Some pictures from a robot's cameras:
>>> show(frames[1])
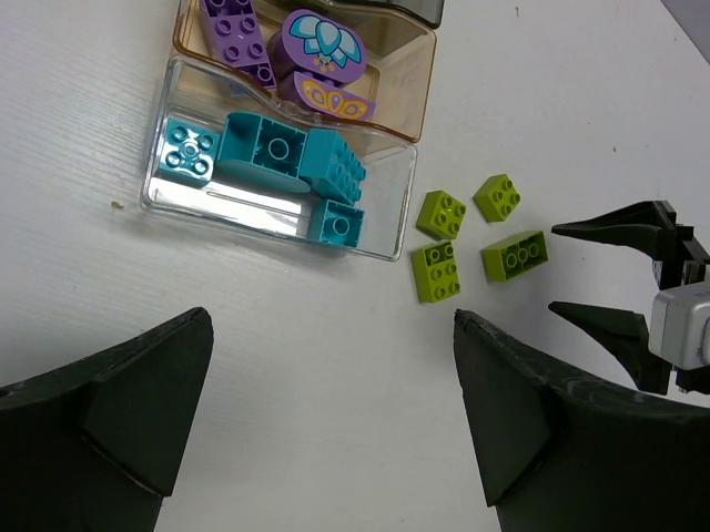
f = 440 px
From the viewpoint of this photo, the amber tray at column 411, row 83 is 31 centimeters away.
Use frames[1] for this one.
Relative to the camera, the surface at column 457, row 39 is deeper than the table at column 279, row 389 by 7 centimeters.
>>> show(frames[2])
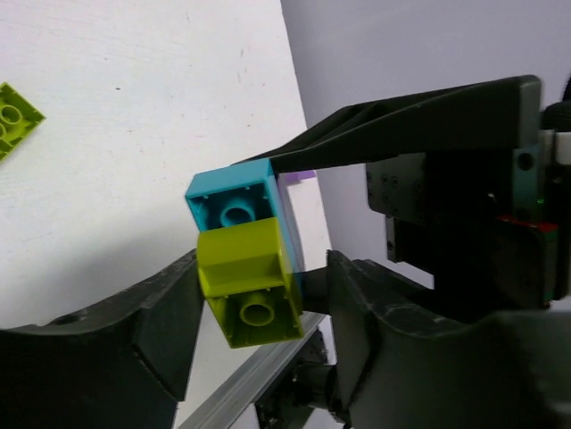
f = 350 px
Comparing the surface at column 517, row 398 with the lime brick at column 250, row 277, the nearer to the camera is the surface at column 517, row 398.
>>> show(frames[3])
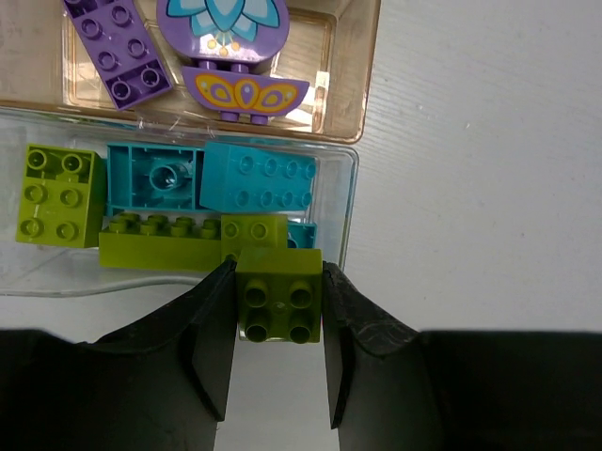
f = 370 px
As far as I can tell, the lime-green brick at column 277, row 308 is 14 centimeters from the camera.
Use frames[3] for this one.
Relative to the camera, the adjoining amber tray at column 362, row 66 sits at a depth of 17 centimeters.
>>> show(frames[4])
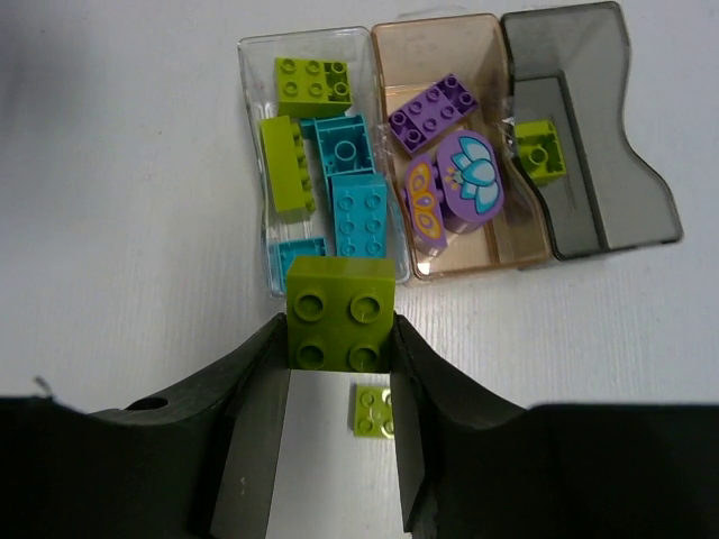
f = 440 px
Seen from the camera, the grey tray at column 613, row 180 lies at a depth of 30 centimeters.
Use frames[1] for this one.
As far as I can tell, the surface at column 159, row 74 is 28 centimeters from the camera.
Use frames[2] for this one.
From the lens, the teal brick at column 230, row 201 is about 14 centimeters away.
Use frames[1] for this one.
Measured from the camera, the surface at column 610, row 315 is 37 centimeters away.
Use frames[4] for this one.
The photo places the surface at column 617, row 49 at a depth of 28 centimeters.
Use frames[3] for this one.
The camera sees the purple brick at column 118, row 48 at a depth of 18 centimeters.
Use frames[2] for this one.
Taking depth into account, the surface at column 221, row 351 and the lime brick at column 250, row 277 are 32 centimeters apart.
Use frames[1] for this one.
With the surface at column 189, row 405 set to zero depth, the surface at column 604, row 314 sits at 25 centimeters.
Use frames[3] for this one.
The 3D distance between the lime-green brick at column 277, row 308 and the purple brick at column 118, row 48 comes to 15 centimeters.
